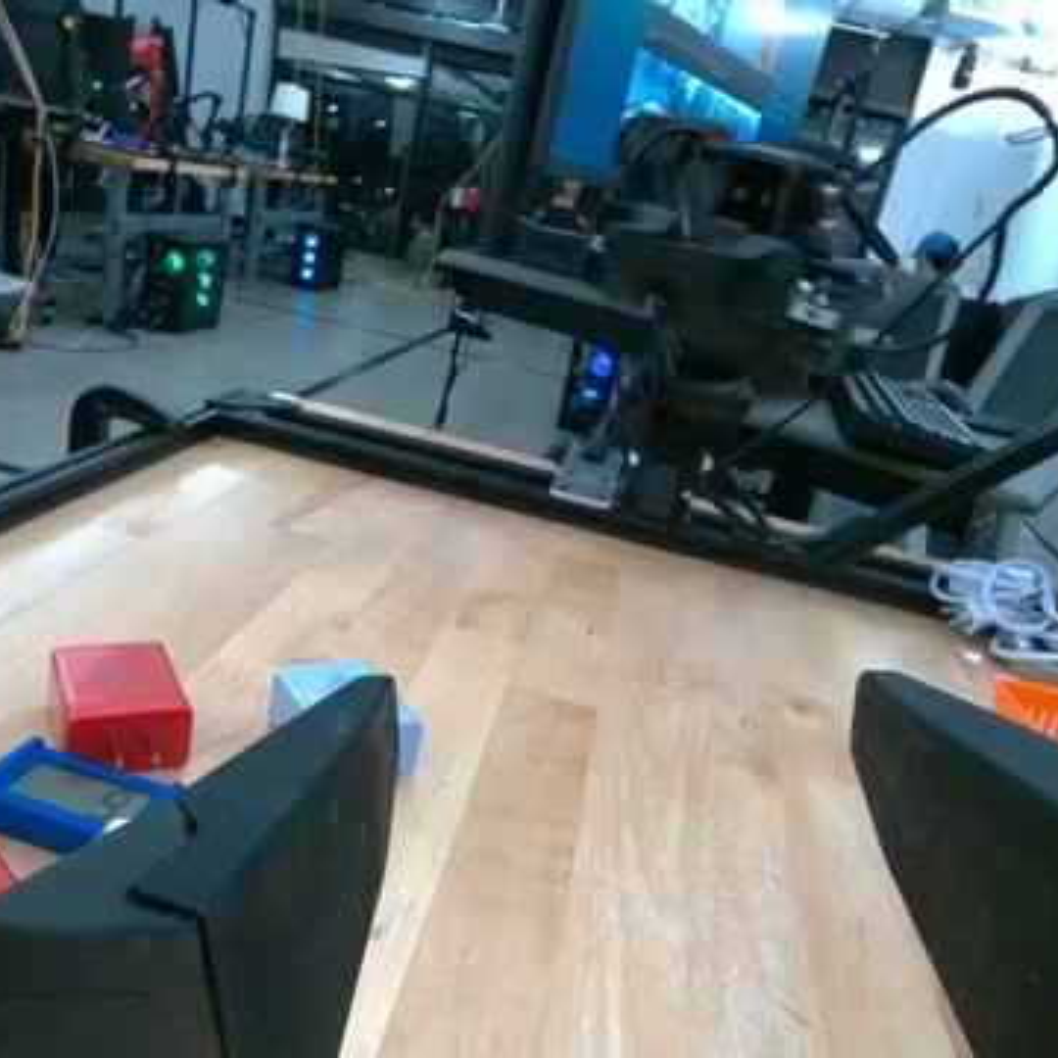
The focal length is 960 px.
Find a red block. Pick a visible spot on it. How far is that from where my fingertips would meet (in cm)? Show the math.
Where the fingertips would meet: pixel (622, 706), depth ≈ 11.0 cm
Red block: pixel (119, 700), depth ≈ 36.6 cm
Forward = object depth − fingertip depth = 36.6 − 11.0 = 25.6 cm
Right of the fingertips ≈ -17.0 cm
Down from the fingertips ≈ 4.3 cm
Total distance = √(forward² + right² + down²) = √(25.6² + (-17.0)² + 4.3²) = 31.0 cm
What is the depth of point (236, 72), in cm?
445.9
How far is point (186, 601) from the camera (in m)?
0.511
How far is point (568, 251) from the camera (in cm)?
120.9
